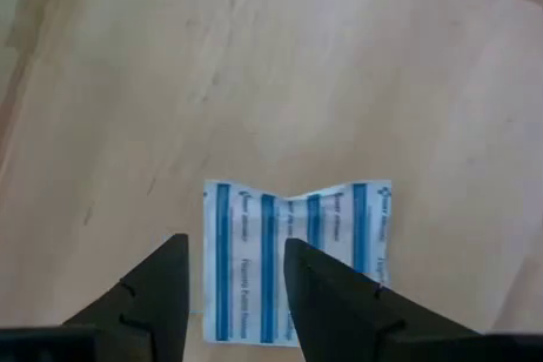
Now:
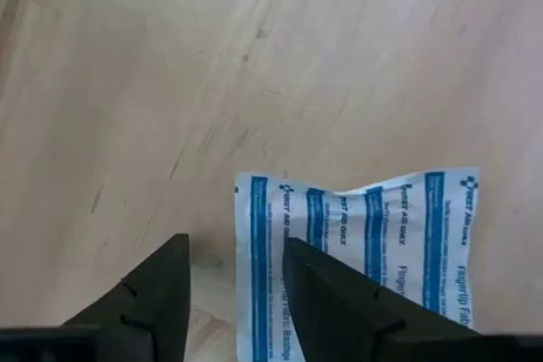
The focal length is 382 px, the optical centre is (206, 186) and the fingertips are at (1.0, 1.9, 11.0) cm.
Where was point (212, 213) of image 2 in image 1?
[184, 215]
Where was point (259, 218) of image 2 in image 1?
[222, 218]
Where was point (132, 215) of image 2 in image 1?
[118, 222]
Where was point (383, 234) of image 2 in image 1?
[322, 232]
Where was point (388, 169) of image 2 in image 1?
[321, 181]
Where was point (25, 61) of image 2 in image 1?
[32, 104]
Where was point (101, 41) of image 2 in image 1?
[93, 87]
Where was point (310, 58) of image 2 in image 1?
[255, 98]
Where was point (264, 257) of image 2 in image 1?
[226, 252]
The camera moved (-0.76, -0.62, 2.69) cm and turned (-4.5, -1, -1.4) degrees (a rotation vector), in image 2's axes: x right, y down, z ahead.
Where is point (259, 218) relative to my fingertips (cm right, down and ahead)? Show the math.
In image 1: (222, 218)
Lens distortion: small
With the camera's turn undone = (222, 218) rotated by (4.5, 1, 1.4) degrees = (228, 188)
Disparity in x = 228 - 259 = -31 px
Pixels from centre = 228 - 206 = 22 px
Depth = (focal length × move right - pixels from centre × move ahead) / disparity = (382 × (-0.76) - 22 × 2.69) / (-31) = (-290.32 - 59.18) / (-31) = -349.5 / (-31) = 11.3 cm
Right of the camera = (x - centre x) × depth / focal length = (259 - 206) × 11.3 / 382 = 1.6 cm
Down from the camera = (y - centre y) × depth / focal length = (218 - 186) × 11.3 / 382 = 0.9 cm
From the fingertips = (right, down, depth) - fingertips = (1.6, 0.9, 11.3) - (1.0, 1.9, 11.0) = (0.6, -1.0, 0.3) cm
Would the fingertips close on that exact spot? maybe
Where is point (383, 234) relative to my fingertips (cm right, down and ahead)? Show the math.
In image 1: (322, 232)
Lens distortion: small
With the camera's turn undone = (322, 232) rotated by (4.5, 1, 1.4) degrees = (328, 205)
Disparity in x = 328 - 383 = -55 px
Pixels from centre = 328 - 206 = 122 px
Depth = (focal length × move right - pixels from centre × move ahead) / disparity = (382 × (-0.76) - 122 × 2.69) / (-55) = (-290.32 - 328.18) / (-55) = -618.5 / (-55) = 11.2 cm
Right of the camera = (x - centre x) × depth / focal length = (383 - 206) × 11.2 / 382 = 5.2 cm
Down from the camera = (y - centre y) × depth / focal length = (234 - 186) × 11.2 / 382 = 1.4 cm
From the fingertips = (right, down, depth) - fingertips = (5.2, 1.4, 11.2) - (1.0, 1.9, 11.0) = (4.2, -0.5, 0.2) cm
Would the fingertips close on that exact spot? maybe
